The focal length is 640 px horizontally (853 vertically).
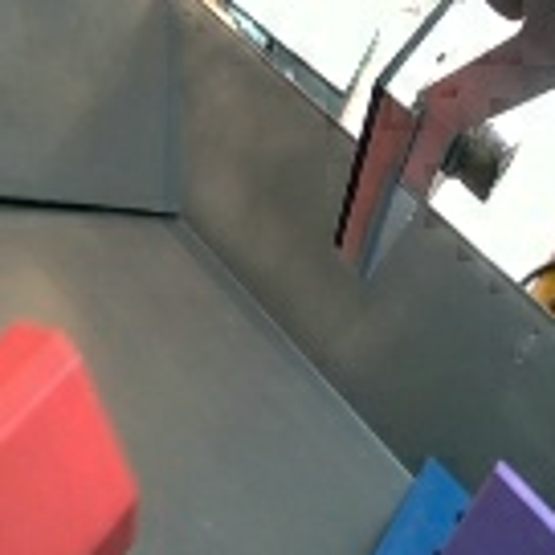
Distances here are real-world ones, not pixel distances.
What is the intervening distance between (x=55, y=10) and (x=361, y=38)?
1939 mm

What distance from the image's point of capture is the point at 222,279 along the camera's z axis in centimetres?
59.8

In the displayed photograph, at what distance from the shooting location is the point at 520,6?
3.66 inches

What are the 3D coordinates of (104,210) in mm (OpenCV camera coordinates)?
(-147, -43, 527)

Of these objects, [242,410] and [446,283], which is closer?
[242,410]

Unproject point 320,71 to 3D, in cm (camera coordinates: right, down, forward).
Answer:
(15.4, -56.6, 232.8)

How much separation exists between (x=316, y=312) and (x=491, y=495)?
27.6 cm

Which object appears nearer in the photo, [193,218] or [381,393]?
[381,393]

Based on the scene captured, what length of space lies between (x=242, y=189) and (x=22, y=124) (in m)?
0.240

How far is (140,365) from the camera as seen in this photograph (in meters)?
0.397

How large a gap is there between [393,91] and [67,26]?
0.445 meters

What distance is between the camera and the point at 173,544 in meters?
0.308

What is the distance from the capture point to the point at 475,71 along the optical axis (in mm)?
100

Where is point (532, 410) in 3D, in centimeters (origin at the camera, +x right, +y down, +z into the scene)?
(19.9, 7.7, 54.5)

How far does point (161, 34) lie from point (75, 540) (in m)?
0.538

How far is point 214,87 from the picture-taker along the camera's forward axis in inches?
25.15

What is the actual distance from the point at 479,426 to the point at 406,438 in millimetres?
58

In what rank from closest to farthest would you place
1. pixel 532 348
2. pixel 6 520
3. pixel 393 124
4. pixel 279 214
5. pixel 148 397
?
1. pixel 393 124
2. pixel 6 520
3. pixel 148 397
4. pixel 532 348
5. pixel 279 214

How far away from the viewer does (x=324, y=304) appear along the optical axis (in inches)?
23.34

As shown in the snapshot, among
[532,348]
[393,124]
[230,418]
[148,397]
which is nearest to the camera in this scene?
[393,124]

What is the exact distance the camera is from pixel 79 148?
49.4 centimetres

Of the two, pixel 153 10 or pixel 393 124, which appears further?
pixel 153 10

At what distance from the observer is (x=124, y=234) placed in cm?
52.0
